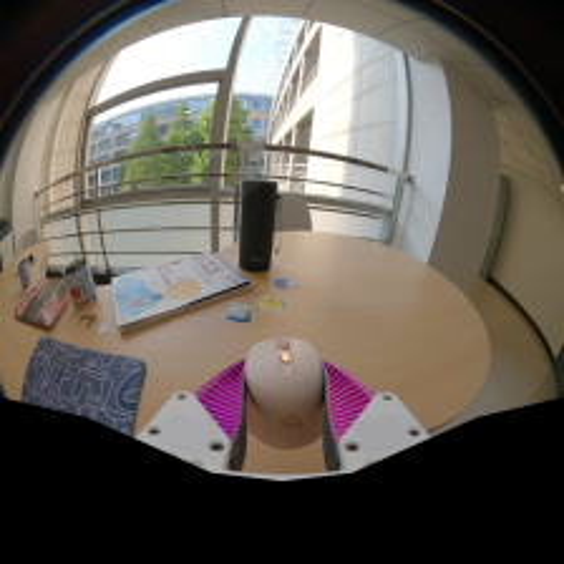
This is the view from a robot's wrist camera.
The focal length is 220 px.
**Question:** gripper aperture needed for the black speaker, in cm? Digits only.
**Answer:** 6.8

